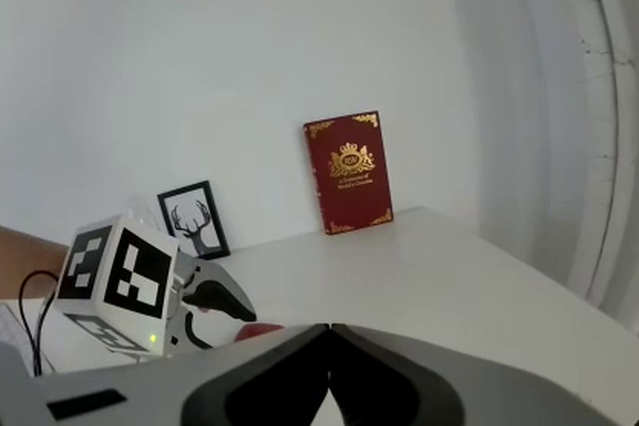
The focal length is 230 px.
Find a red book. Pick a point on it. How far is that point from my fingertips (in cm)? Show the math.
Where the fingertips would meet: at (323, 322), depth: about 10.7 cm
Red book: at (348, 158), depth: about 53.2 cm
Forward = object depth - fingertip depth = 53.2 - 10.7 = 42.5 cm
Right of the fingertips: about 3.3 cm
Down from the fingertips: about -18.3 cm
Straight-line distance = sqrt(forward^2 + right^2 + down^2) = sqrt(42.5^2 + 3.3^2 + (-18.3)^2) = 46.4 cm
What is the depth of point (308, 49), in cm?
49.2
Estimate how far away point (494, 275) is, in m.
0.304
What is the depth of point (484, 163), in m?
0.631
